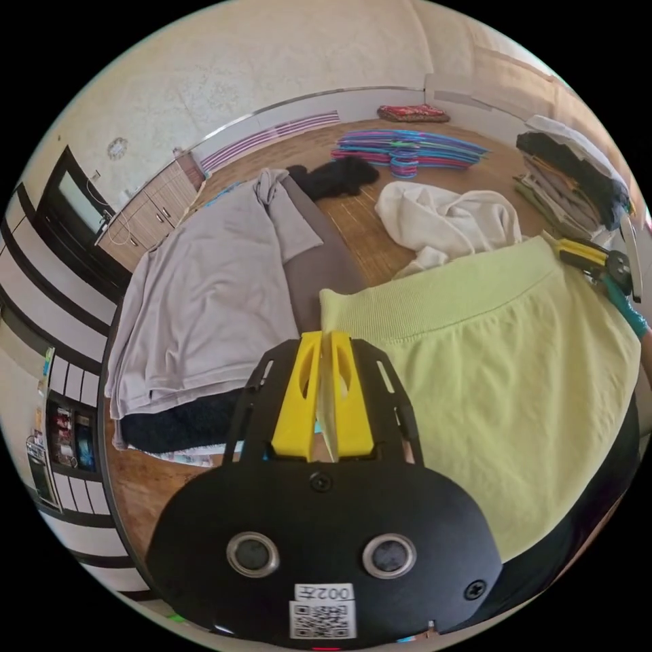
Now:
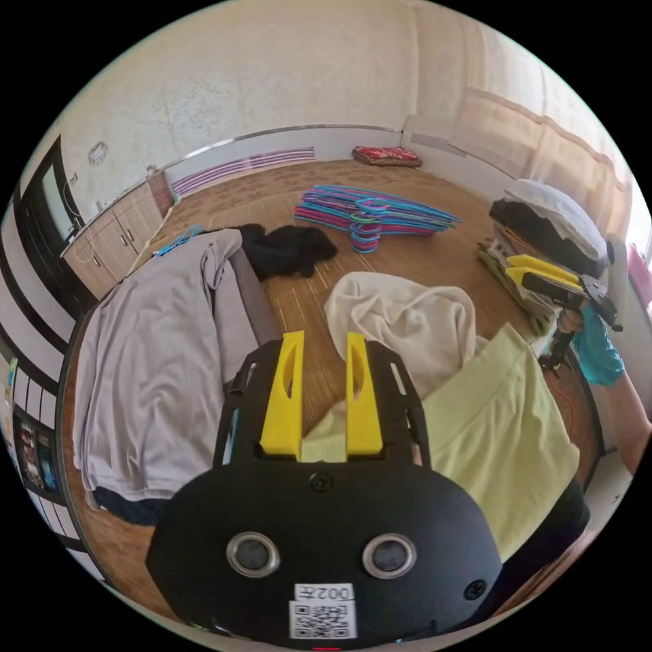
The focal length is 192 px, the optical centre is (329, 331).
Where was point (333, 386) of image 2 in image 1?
[392, 265]
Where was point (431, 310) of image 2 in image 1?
[476, 212]
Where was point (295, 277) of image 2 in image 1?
[342, 197]
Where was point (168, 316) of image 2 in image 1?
[220, 236]
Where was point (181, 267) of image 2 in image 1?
[230, 204]
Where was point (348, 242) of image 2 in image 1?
[389, 171]
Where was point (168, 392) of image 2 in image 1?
[222, 285]
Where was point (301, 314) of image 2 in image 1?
[353, 218]
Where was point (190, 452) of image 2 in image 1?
[244, 322]
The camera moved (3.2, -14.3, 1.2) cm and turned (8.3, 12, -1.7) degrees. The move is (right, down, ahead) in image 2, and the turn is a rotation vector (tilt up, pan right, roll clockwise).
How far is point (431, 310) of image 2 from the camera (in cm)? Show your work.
Match in image 1: (476, 212)
Lens distortion: too large to triangulate
Estimated depth ≈ 34.1 cm
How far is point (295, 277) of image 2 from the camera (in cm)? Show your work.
Match in image 1: (342, 197)
Lens distortion: too large to triangulate
Estimated depth ≈ 43.4 cm
